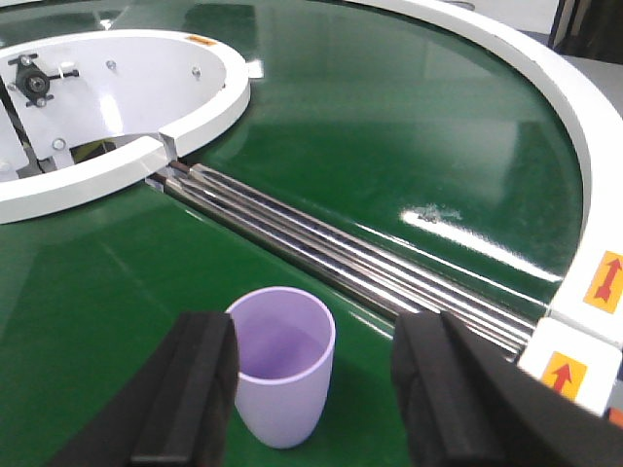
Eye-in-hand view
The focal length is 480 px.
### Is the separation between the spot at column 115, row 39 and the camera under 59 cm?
no

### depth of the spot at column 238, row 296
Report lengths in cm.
47.0 cm, roughly.

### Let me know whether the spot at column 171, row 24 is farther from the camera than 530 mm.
yes

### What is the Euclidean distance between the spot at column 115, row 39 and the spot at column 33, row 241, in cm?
Close to 60.6 cm.

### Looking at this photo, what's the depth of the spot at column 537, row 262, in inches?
It's 19.4 in away.

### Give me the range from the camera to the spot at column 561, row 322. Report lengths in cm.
It's about 39.3 cm away.

